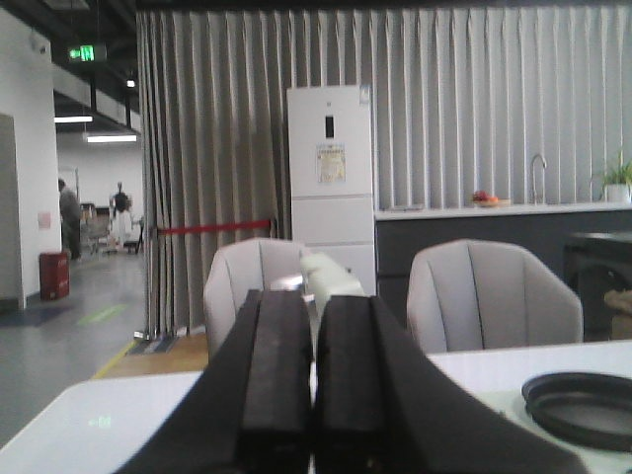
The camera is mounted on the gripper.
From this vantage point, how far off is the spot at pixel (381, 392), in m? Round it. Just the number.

0.08

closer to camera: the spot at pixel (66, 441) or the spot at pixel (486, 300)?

spot at pixel (66, 441)

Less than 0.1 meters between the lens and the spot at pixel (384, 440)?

yes

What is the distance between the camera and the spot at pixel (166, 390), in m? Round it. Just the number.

0.80

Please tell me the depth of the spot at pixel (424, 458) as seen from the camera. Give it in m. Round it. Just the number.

0.07

